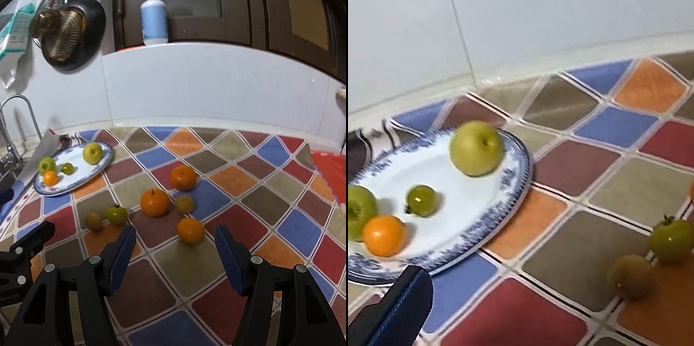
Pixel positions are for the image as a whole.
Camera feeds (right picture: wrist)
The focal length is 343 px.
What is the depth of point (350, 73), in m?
0.357
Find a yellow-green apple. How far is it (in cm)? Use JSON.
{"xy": [477, 141], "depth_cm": 29.7}
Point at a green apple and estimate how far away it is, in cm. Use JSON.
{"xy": [351, 211], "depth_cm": 25.1}
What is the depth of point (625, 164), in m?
0.302
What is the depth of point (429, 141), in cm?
37.9
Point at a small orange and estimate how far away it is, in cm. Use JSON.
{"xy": [383, 235], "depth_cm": 23.9}
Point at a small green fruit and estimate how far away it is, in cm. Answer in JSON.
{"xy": [421, 199], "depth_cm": 27.4}
